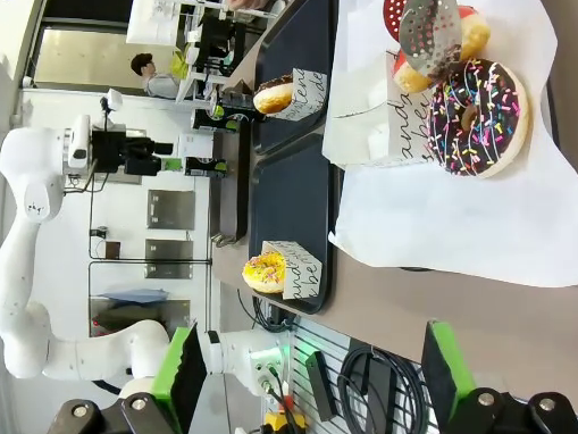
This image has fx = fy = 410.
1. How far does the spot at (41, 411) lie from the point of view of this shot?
3555 mm
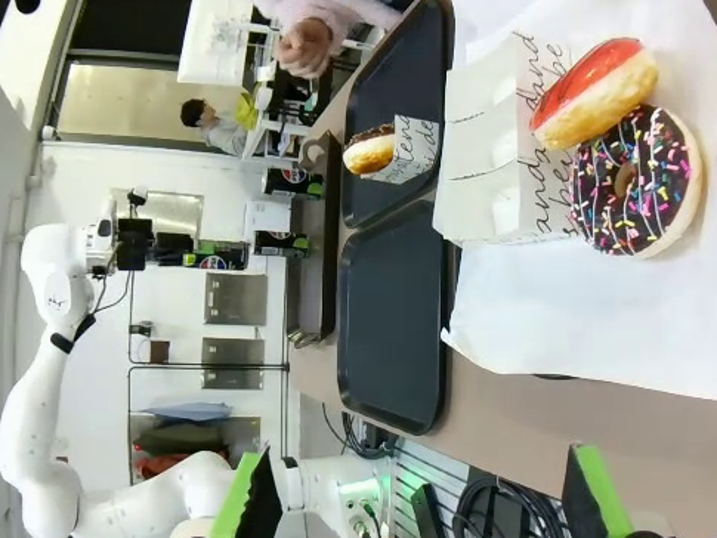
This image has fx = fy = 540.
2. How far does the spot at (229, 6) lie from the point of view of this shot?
2750 mm
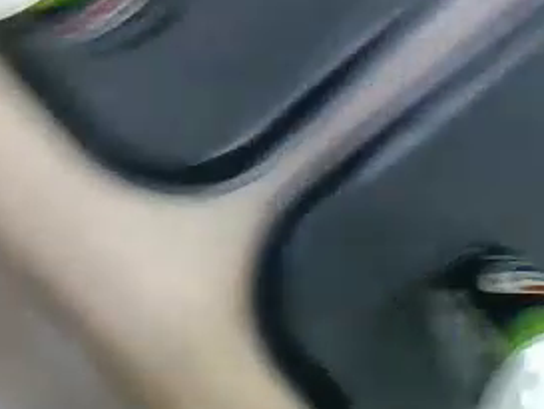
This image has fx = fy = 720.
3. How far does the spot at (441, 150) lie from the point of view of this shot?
285 mm
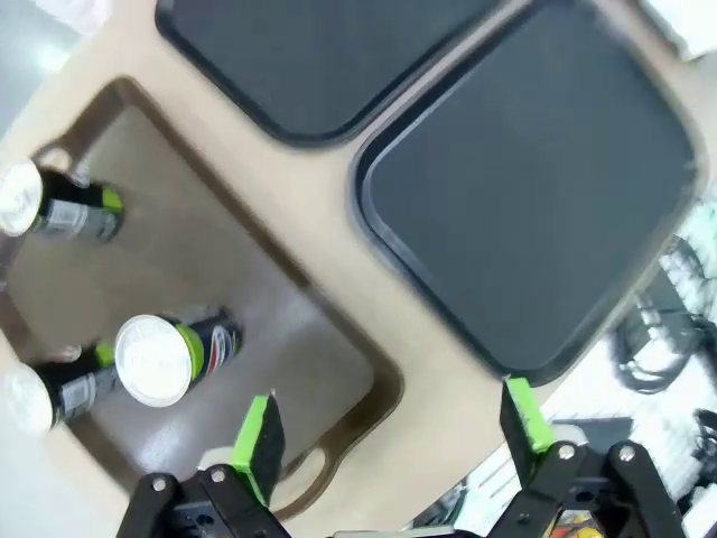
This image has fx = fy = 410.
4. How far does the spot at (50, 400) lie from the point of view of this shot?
215 mm
